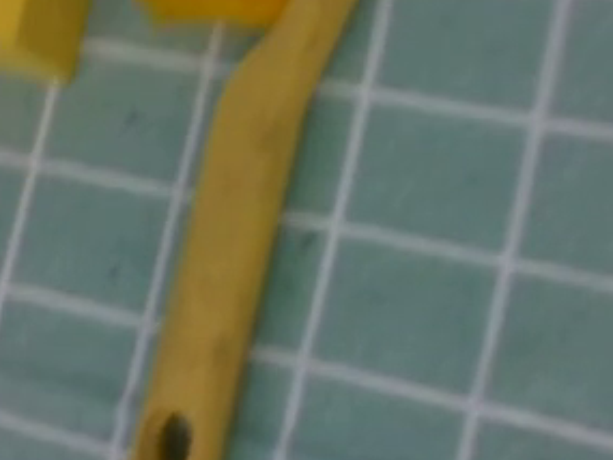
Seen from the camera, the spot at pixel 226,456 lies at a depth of 13.9 inches.
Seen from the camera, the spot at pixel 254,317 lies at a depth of 14.0 inches.
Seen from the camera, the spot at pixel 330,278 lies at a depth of 13.9 inches.
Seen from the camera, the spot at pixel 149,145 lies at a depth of 14.8 inches.
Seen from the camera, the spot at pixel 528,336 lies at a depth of 13.2 inches.
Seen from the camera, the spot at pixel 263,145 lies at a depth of 14.0 inches.
